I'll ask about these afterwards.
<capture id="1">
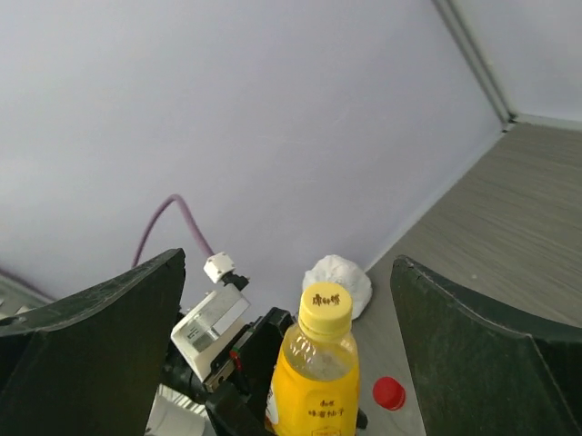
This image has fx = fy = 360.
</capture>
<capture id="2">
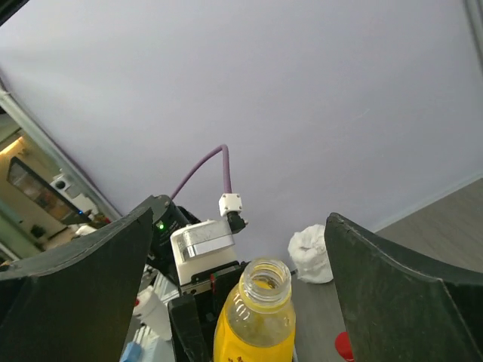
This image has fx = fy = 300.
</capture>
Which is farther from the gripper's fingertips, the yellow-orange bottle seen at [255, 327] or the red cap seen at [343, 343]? the red cap
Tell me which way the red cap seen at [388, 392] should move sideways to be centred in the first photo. left
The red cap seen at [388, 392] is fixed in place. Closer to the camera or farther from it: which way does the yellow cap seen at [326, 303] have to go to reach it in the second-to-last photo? farther
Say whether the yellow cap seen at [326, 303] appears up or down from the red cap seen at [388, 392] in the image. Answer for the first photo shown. up
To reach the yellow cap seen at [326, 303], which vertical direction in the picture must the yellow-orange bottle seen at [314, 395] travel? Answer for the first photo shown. up
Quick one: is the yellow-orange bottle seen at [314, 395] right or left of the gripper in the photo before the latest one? right
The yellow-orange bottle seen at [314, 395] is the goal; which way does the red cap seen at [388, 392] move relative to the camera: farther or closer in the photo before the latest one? closer
